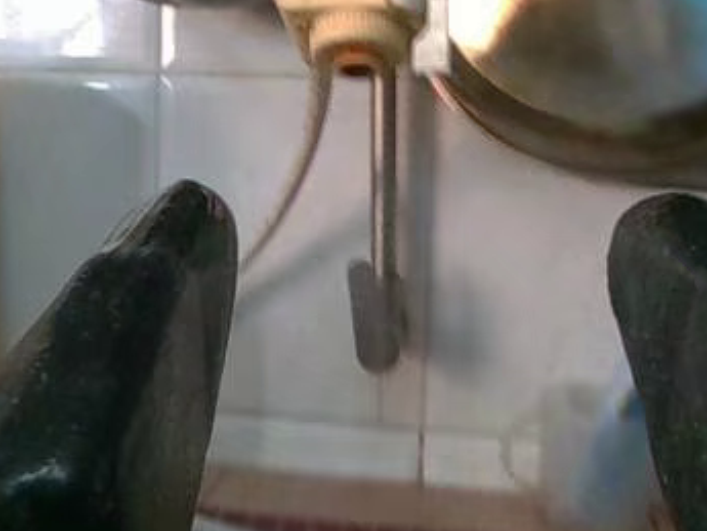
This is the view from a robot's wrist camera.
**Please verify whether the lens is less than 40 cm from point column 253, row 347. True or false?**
false

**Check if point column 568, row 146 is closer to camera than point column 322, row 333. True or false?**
true

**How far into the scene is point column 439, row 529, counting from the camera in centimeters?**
about 52.8 cm

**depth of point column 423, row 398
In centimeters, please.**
about 57.6 cm

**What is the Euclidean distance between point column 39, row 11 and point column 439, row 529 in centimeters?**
about 44.1 cm

